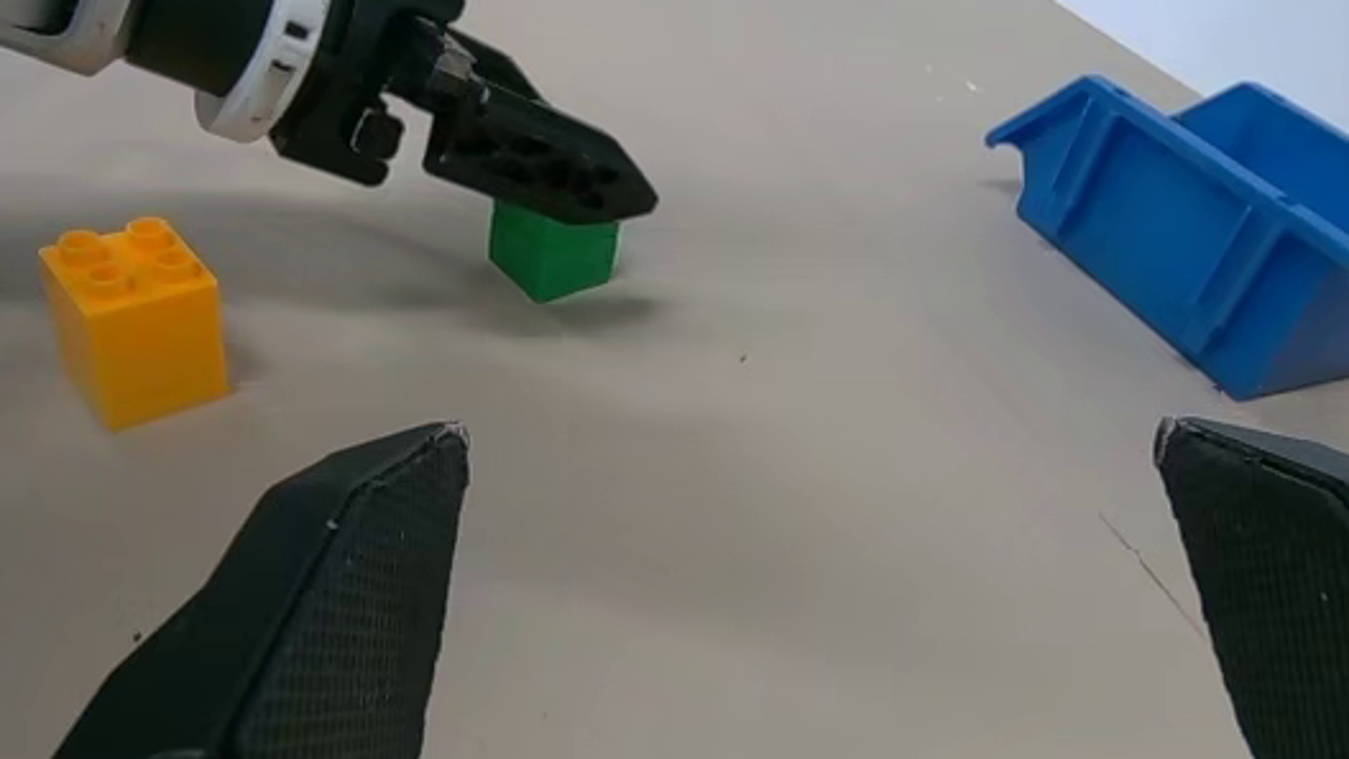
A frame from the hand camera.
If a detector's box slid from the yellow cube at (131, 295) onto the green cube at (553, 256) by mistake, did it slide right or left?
right
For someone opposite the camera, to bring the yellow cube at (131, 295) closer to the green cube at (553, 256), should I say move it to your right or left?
left
